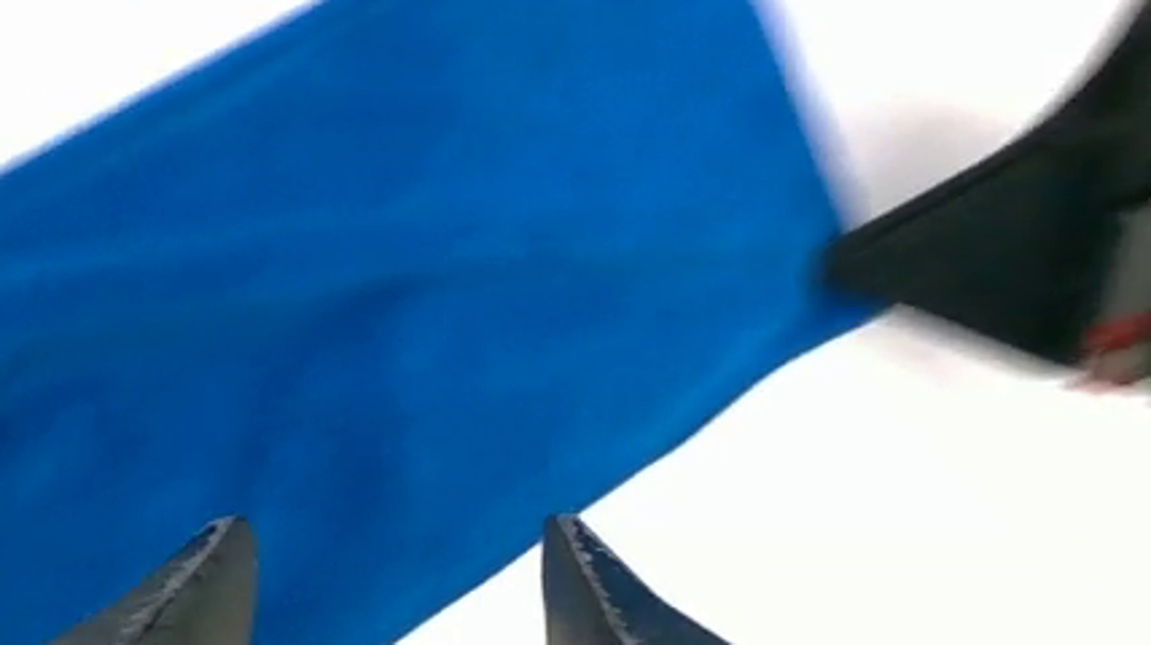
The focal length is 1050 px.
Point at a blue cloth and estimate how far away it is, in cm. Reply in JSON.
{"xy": [377, 288], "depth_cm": 27.7}
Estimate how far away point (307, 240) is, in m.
0.268
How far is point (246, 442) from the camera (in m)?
0.269
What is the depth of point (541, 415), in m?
0.301
